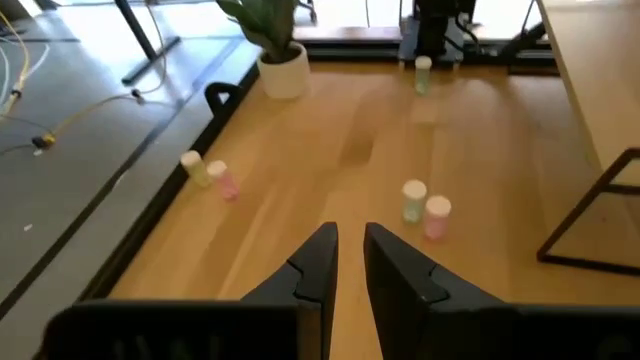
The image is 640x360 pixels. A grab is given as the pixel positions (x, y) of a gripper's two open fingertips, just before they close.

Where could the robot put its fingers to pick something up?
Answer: [[208, 189], [238, 174]]

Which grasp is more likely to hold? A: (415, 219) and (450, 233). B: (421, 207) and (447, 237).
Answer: A

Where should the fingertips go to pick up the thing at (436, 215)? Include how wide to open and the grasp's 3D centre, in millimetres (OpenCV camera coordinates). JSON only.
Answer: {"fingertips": [[412, 234], [458, 209]], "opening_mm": 68, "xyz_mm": [135, 46, 387]}

